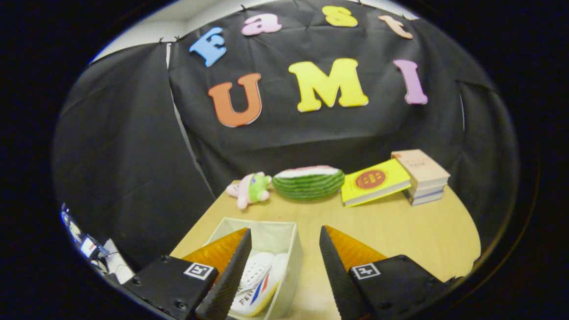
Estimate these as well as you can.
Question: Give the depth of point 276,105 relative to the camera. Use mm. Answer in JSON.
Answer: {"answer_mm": 715}

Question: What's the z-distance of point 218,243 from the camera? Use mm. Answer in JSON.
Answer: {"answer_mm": 105}

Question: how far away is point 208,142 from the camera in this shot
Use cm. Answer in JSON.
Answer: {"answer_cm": 83.6}

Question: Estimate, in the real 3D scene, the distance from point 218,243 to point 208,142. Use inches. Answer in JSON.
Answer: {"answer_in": 33.4}

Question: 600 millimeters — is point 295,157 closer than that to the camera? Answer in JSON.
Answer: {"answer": false}

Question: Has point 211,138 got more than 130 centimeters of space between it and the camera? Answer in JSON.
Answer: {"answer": false}

